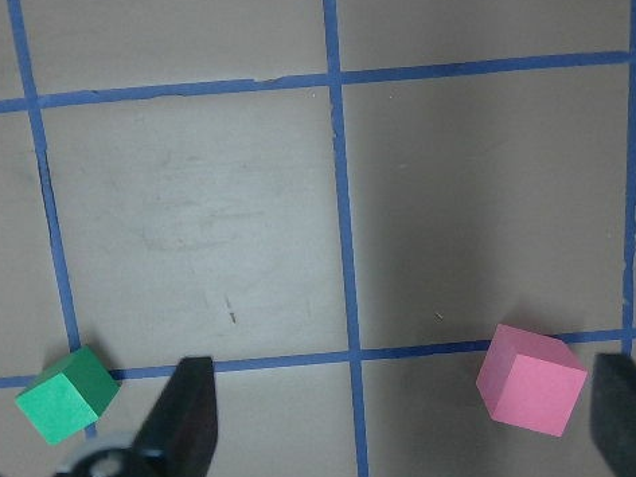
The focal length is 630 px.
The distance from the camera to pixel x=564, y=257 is 520 millimetres.
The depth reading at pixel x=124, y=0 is 479 millimetres.
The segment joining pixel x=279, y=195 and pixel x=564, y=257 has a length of 244 millimetres.
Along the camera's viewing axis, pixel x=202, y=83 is 493 millimetres out.
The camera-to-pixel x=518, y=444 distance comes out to 566 millimetres.
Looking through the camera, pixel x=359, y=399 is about 559 millimetres away.
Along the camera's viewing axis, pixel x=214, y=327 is 546 millimetres out.
